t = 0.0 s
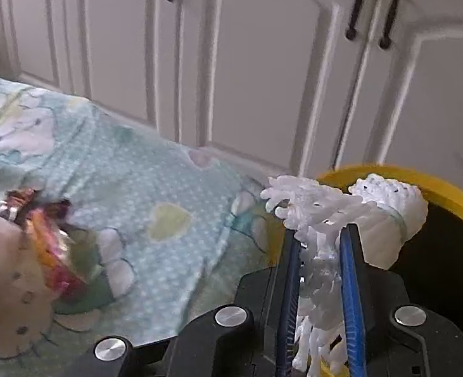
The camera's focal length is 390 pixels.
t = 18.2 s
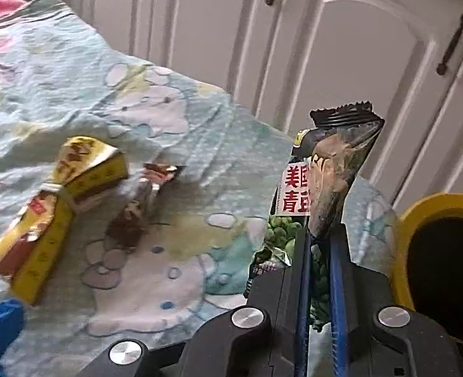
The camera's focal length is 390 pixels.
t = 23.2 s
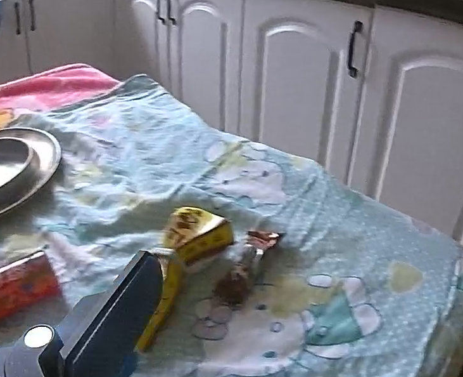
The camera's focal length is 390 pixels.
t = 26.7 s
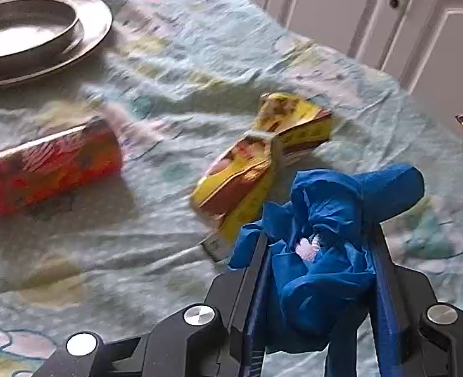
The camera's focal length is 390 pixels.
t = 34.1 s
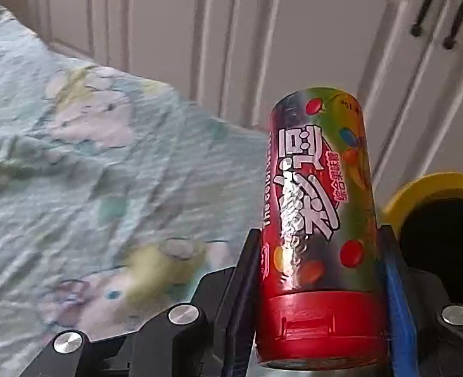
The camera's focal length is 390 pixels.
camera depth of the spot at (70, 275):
8 in
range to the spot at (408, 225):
13 in
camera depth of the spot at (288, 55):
30 in
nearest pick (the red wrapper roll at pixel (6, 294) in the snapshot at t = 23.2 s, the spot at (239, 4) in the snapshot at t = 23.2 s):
the red wrapper roll at pixel (6, 294) in the snapshot at t = 23.2 s
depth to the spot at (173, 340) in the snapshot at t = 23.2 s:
10 in
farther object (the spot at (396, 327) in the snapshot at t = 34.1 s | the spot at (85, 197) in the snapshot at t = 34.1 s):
the spot at (85, 197) in the snapshot at t = 34.1 s
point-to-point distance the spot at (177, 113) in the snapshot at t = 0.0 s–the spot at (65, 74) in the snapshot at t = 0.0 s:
17 in
